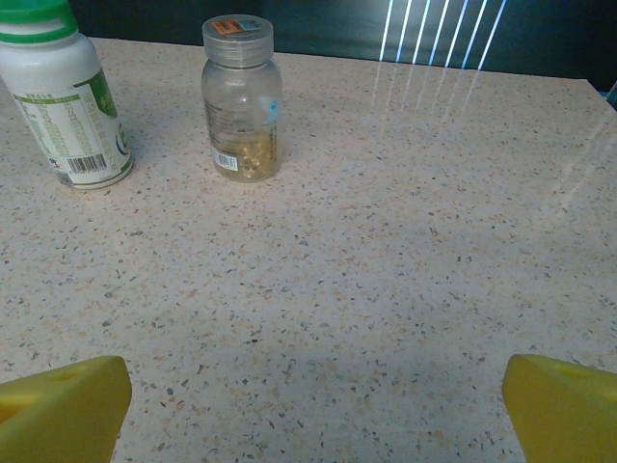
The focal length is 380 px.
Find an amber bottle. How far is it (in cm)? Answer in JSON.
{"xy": [242, 101], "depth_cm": 22.4}
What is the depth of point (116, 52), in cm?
39.8
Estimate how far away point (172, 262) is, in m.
0.215
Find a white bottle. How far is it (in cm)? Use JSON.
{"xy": [67, 96], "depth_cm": 20.7}
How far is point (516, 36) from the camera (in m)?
0.392
